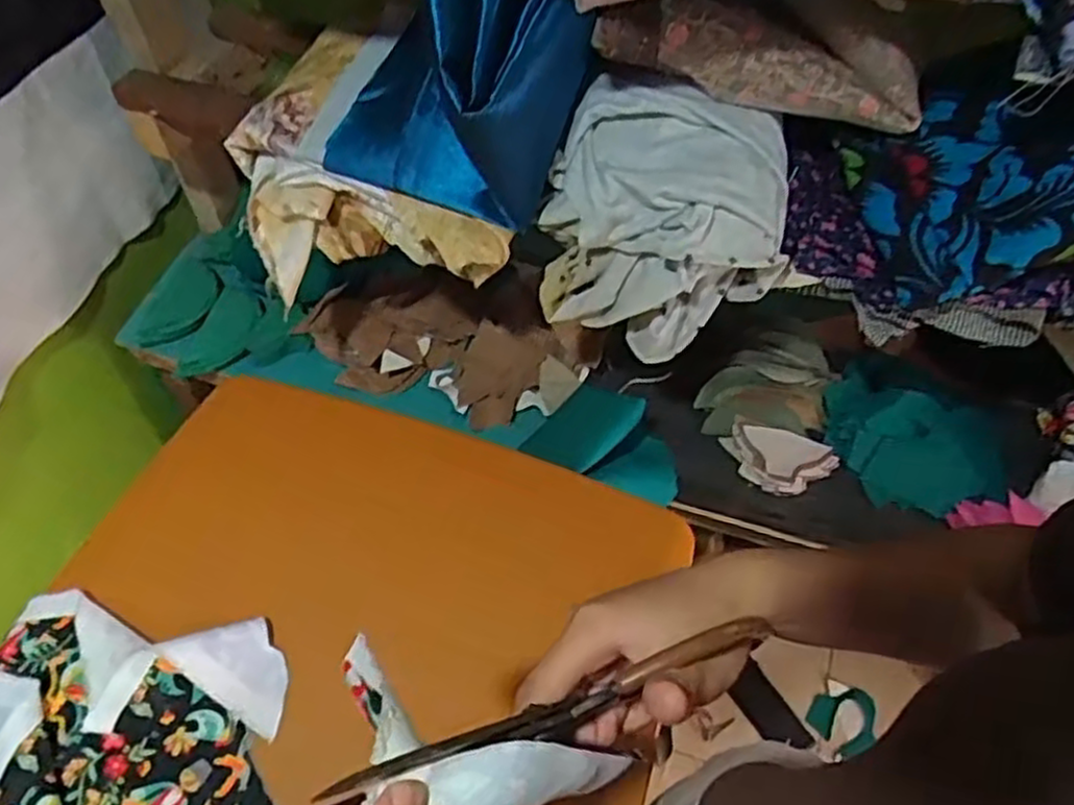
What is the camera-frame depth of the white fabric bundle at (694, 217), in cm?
63.5
